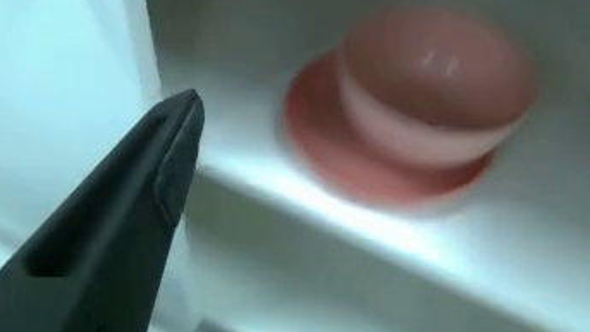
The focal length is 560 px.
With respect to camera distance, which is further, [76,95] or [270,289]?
[270,289]

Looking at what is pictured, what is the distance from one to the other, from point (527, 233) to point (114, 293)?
33.2 centimetres

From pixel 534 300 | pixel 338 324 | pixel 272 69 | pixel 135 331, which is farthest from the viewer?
pixel 338 324

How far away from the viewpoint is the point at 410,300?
0.62m

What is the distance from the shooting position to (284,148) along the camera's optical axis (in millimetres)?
413

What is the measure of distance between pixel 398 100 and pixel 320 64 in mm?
67

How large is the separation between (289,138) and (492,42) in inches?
6.51

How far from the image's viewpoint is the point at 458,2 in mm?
512

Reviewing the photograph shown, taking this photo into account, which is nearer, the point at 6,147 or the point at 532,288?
the point at 532,288

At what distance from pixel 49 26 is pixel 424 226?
0.26m

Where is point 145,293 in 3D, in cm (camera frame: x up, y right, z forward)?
(-2.1, -2.5, 10.2)

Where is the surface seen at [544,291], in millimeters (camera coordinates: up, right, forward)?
(-80, 157, 341)

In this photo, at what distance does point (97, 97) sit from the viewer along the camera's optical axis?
14.96 inches

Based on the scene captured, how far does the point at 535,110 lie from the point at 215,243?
15.80 inches

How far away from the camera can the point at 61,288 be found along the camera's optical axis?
81 mm

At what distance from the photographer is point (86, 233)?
0.09m

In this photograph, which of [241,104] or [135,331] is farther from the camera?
[241,104]

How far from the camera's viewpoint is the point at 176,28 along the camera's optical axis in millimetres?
486

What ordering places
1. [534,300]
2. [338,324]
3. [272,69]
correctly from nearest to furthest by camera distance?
1. [534,300]
2. [272,69]
3. [338,324]

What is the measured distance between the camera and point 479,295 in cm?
34.8

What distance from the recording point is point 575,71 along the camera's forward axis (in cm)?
45.5

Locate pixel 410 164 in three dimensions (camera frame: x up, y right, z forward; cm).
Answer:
(0.0, 7.9, 37.7)

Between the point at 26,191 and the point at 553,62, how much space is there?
48.7 cm
